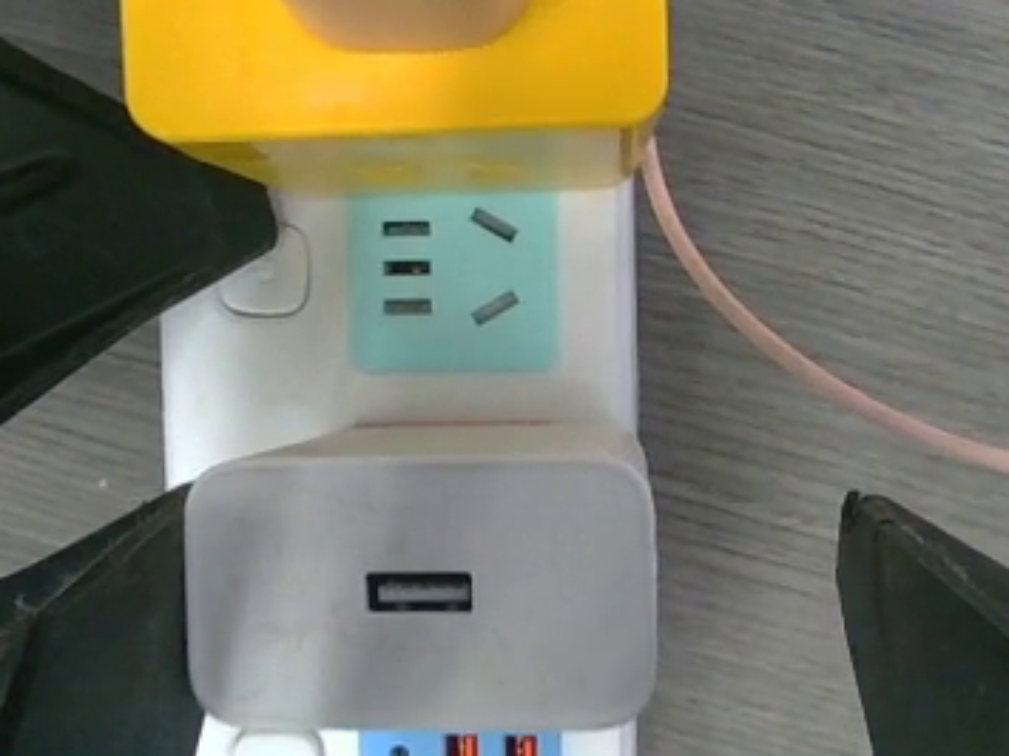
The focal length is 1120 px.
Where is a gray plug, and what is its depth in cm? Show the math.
Location: (424, 632)
Opposite edges: (189, 581), (655, 576)
Size in the image = √((655 − 189)² + (581 − 576)²) = 466 px
True size ≈ 5.3 cm
Depth = focal length × true size / size in the image = 1120 × 5.3 / 466 = 12.7 cm
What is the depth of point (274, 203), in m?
0.179
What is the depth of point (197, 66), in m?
0.118
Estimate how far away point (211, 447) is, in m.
0.183
